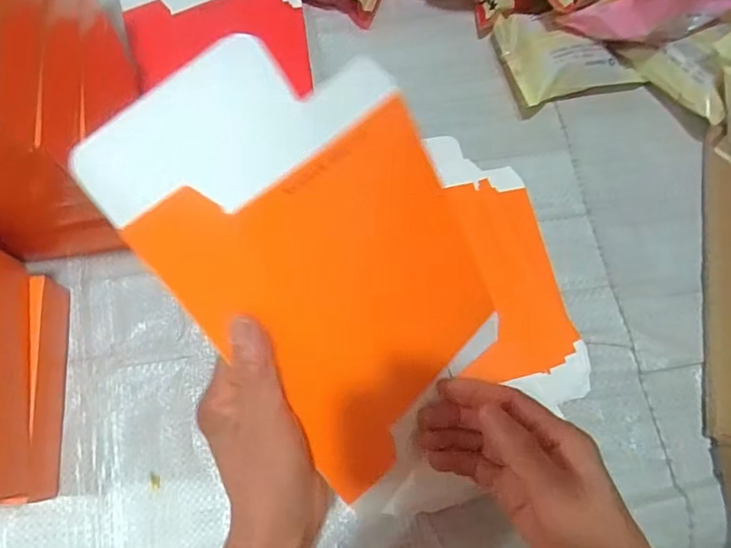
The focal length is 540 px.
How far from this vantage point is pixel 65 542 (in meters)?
0.357

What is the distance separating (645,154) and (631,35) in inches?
3.87

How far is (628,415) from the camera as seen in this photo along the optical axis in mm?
412

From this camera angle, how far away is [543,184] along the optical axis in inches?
18.07

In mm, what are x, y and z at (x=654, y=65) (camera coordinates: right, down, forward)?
(242, -177, 481)

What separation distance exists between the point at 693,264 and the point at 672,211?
4.8cm

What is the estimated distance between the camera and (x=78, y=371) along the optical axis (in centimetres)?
39.3

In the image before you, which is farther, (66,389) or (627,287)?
(627,287)

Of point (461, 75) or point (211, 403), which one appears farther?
point (461, 75)

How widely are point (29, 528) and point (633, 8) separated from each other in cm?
58.4

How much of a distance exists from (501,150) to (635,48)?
5.44 inches

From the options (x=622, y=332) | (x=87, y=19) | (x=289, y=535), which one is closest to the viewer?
(x=289, y=535)

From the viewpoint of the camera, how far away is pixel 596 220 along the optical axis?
18.02 inches

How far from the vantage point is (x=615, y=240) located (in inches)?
17.84

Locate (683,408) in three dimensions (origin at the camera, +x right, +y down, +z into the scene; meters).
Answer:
(0.231, 0.098, 0.418)

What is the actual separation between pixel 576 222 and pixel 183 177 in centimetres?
33.5

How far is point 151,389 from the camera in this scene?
39.4 centimetres

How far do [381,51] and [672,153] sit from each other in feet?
0.863

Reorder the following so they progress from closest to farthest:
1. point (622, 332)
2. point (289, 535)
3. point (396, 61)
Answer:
point (289, 535) < point (622, 332) < point (396, 61)

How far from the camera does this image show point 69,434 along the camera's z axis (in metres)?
0.378

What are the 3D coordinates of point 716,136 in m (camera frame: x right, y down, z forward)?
(0.288, -0.113, 0.474)

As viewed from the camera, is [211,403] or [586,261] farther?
[586,261]

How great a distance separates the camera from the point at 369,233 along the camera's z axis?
0.879ft
